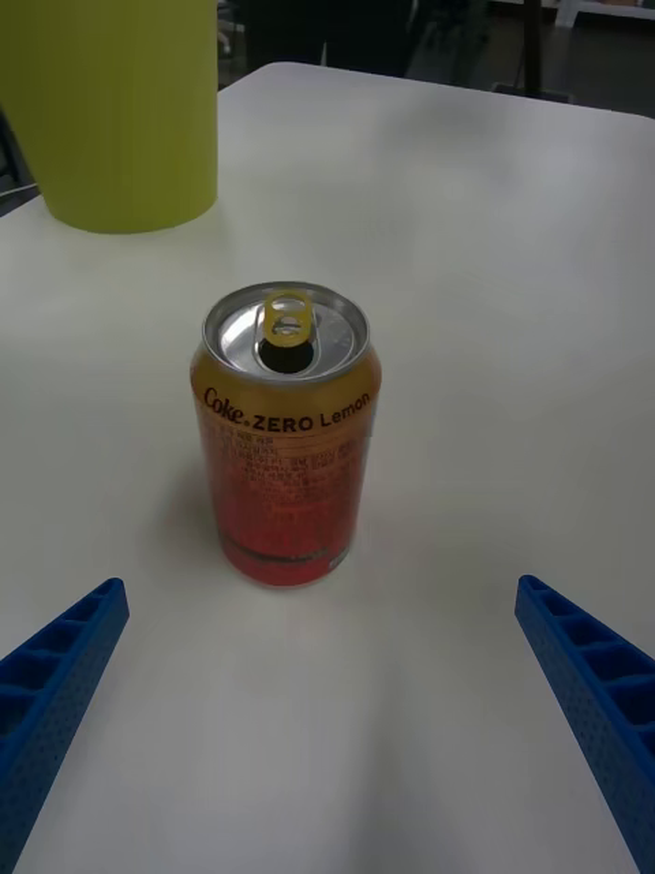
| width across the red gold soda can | 0.059m |
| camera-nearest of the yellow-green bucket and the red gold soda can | the red gold soda can |
